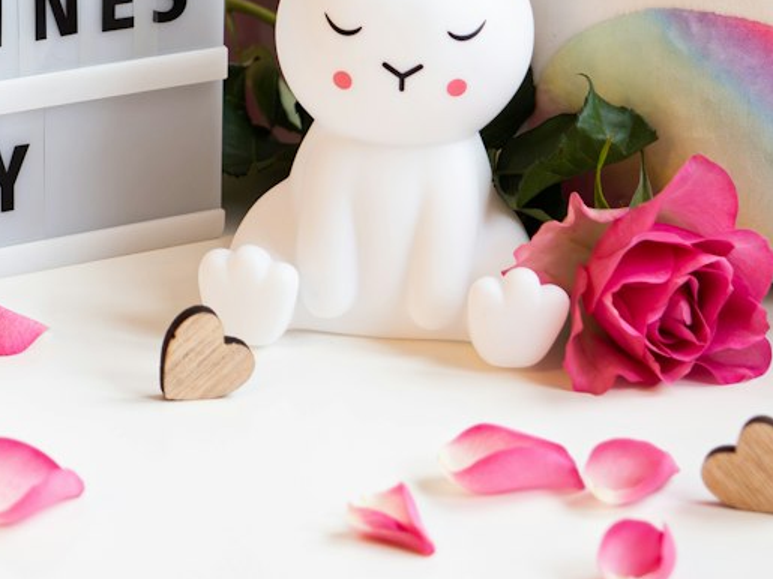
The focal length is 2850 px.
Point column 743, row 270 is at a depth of 87cm.
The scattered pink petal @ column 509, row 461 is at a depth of 81cm.
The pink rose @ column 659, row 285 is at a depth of 85cm.
